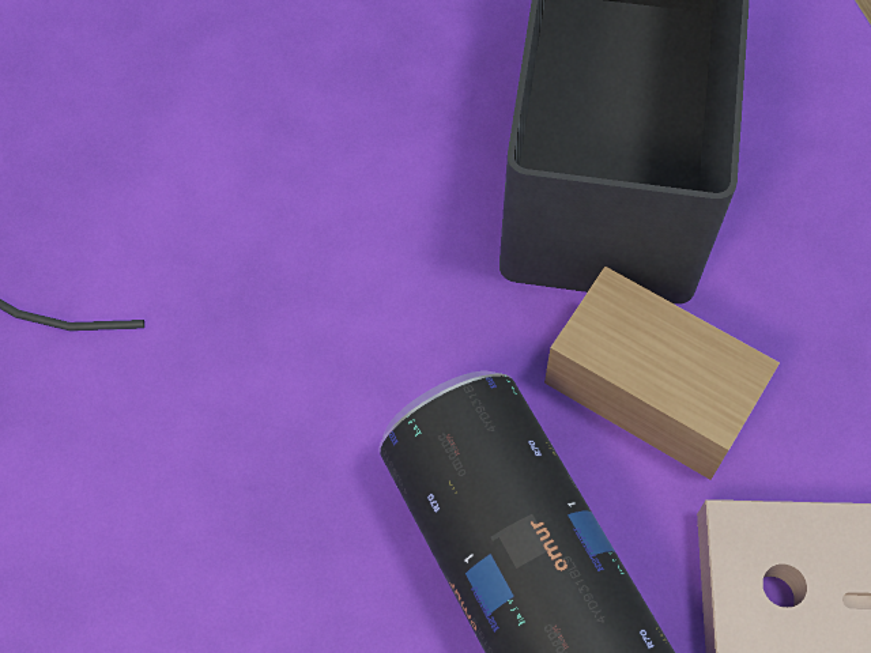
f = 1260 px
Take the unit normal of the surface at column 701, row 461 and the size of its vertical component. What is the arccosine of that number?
~90 deg
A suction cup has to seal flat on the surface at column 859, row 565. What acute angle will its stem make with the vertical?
~0 deg
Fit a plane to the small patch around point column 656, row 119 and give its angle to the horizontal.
~0 deg
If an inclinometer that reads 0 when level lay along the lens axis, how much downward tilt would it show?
~65 deg
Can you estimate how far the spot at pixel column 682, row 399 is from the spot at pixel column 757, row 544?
~55 millimetres
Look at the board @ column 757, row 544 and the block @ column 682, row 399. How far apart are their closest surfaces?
~13 millimetres
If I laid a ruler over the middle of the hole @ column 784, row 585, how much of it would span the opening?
~15 millimetres
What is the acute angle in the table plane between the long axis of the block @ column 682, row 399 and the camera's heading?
~56 deg
